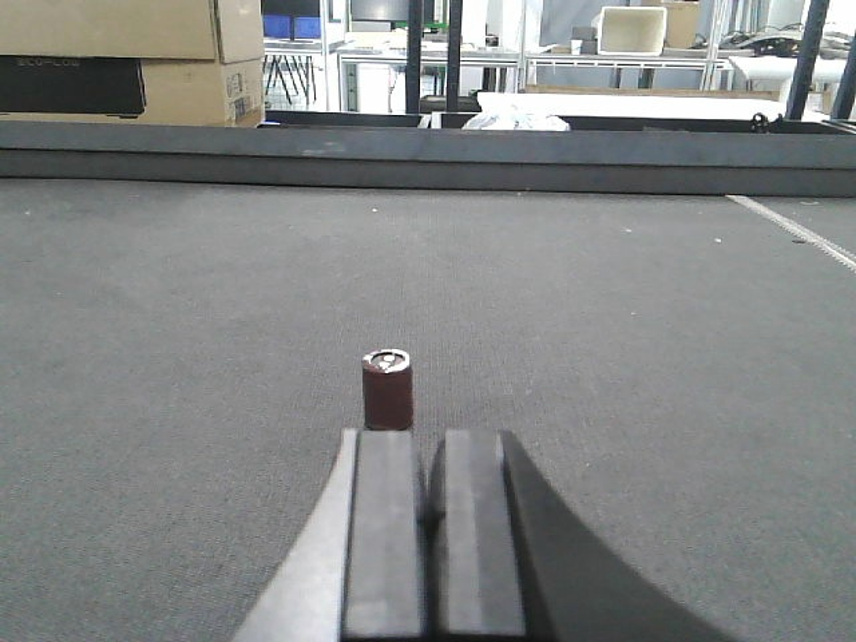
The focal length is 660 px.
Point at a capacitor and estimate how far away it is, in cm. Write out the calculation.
Location: (385, 388)
Endpoints: (362, 390), (412, 389)
Size in pixels = sqrt((412 - 362)^2 + (390 - 389)^2) = 50 px
Actual size: about 2.9 cm
Depth = focal length * actual size / size in pixels = 660 * 2.9 / 50 = 38.3 cm
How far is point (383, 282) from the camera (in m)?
0.599
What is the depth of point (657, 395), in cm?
43.3
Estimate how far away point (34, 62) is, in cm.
88.7
